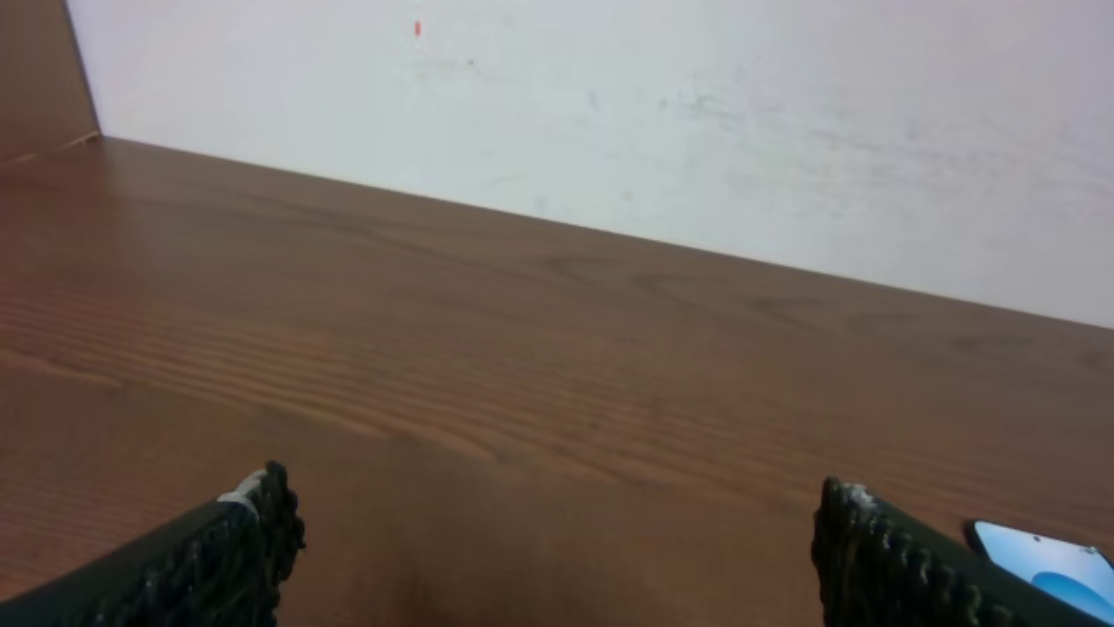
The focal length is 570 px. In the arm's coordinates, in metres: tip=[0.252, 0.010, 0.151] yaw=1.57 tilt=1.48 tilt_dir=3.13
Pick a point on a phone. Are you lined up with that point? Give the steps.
Phone: at (1066, 566)
Where the gripper would land if it went straight down: below the picture
Gap right in the picture ≈ 0.306 m
Gap up in the picture ≈ 0.128 m
Picture right, in the arm's axes = (cos(yaw), sin(yaw)) = (cos(1.57), sin(1.57)) = (0.001, 1.000)
Picture up, in the arm's axes = (-sin(yaw), cos(yaw)) = (-1.000, 0.001)
Move = gap right × picture right + gap up × picture up = 0.306 × (0.001, 1.000) + 0.128 × (-1.000, 0.001) = (-0.128, 0.306) m
Target = tip + move = (0.252, 0.010) + (-0.128, 0.306) = (0.124, 0.316) m
Length of the move = √((-0.128)² + 0.306²) = 0.332 m
Lined up (within 0.02 m)? 0.332 ≥ 0.02, so no
